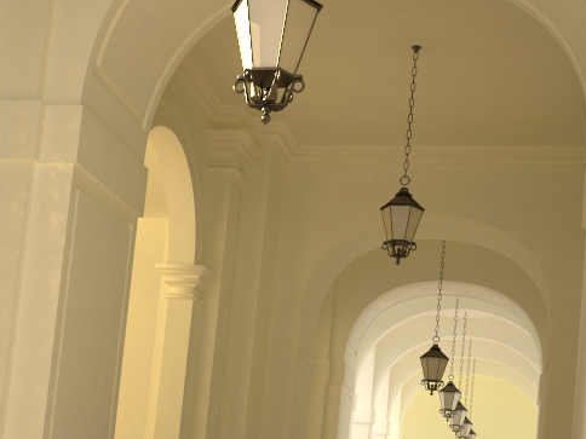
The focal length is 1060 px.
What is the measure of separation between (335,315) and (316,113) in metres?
6.28

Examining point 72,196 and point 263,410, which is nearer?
point 72,196

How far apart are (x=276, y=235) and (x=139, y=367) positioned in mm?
6153

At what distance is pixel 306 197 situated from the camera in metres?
16.4

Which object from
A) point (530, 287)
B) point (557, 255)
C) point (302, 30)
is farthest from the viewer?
point (530, 287)

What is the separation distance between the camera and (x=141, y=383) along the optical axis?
68.2 feet

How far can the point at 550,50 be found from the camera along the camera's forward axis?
1265 centimetres

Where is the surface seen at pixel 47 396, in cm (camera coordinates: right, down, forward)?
(-173, 123, 731)

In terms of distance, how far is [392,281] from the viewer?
2036 centimetres

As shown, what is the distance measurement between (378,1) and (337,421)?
395 inches

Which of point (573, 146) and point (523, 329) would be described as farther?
point (523, 329)

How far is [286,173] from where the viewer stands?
16.5 m

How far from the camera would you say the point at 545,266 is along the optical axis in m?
15.4

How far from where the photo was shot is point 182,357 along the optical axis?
545 inches

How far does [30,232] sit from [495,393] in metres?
35.4

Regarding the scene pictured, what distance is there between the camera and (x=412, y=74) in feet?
41.8

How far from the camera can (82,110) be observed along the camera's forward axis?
25.6 feet

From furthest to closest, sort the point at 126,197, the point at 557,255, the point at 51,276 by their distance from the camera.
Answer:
1. the point at 557,255
2. the point at 126,197
3. the point at 51,276

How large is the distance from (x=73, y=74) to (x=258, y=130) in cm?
768

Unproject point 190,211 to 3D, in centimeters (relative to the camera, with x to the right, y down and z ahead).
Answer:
(-135, -11, 1408)

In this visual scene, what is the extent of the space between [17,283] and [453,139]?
30.5 ft

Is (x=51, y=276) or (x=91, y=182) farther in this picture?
(x=91, y=182)

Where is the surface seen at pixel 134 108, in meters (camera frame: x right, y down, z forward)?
(-1.31, -0.91, 8.94)
